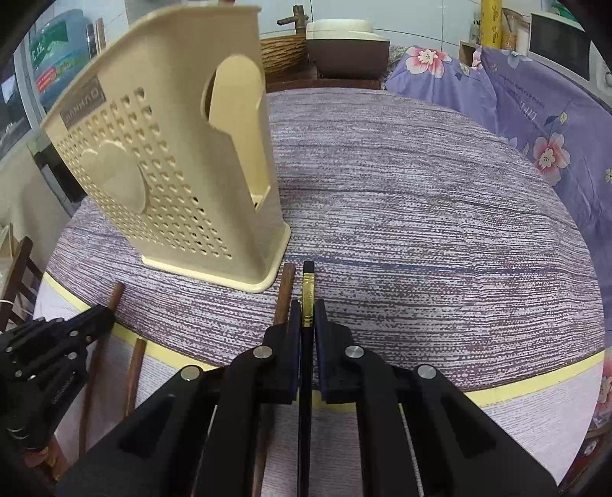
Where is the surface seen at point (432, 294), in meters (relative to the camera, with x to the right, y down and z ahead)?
(0.083, 0.031, 0.137)

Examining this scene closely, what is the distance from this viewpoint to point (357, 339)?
0.416 feet

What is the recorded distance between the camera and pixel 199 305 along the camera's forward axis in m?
0.15

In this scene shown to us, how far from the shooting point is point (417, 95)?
1.603 feet

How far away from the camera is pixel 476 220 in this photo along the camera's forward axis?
0.556ft

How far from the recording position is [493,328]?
0.11 metres

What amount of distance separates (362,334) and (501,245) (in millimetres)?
145

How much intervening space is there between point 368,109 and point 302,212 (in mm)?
263

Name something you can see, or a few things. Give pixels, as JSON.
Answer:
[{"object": "purple floral cover", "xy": [536, 115]}, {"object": "gold band", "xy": [308, 291]}]

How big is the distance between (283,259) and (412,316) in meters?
0.10

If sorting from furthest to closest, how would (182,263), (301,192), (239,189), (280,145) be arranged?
(280,145) → (301,192) → (182,263) → (239,189)

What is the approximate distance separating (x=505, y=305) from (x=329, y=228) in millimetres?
150

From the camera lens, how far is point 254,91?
3.60 inches

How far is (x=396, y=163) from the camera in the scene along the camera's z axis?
0.746 ft

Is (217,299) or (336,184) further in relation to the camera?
(336,184)

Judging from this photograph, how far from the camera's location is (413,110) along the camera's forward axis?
0.32 meters

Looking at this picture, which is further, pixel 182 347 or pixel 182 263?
pixel 182 263

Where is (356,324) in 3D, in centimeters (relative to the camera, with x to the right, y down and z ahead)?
(3.0, 4.6, 13.2)
